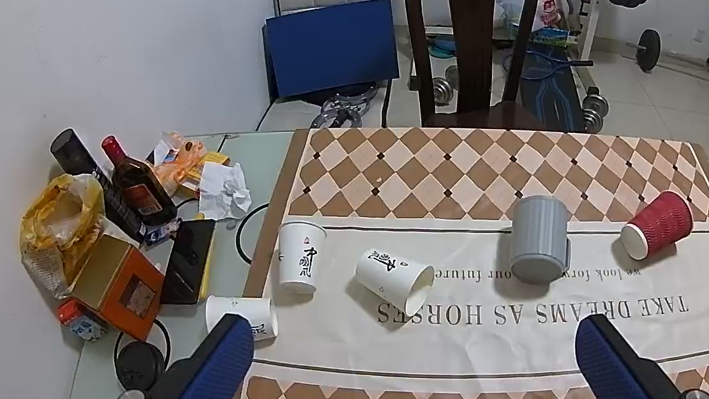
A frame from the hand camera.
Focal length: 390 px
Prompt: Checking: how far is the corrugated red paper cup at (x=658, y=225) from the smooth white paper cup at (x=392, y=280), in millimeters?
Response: Best guess: 400mm.

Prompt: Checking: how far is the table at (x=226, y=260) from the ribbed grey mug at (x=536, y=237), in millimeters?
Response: Best guess: 464mm.

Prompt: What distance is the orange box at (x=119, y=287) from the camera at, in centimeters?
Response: 41.9cm or so.

